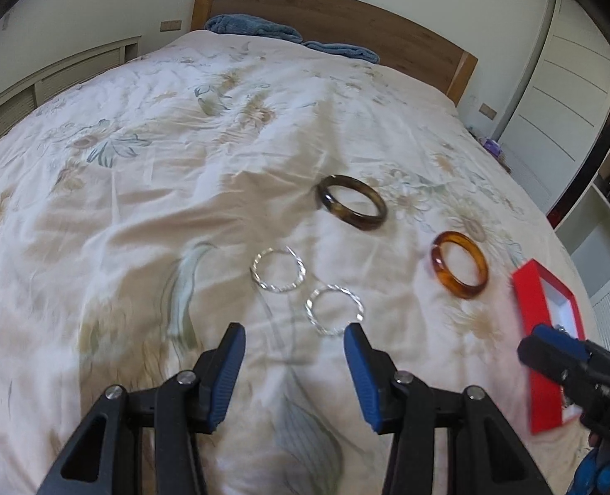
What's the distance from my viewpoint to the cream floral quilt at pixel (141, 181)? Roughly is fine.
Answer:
0.18 m.
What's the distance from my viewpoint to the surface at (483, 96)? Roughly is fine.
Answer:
1.32 m.
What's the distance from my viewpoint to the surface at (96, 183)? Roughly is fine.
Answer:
0.17 m.
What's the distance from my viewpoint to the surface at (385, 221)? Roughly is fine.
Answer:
0.26 m.
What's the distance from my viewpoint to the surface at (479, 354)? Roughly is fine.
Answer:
0.18 m.
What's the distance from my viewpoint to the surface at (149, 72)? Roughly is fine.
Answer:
0.50 m.
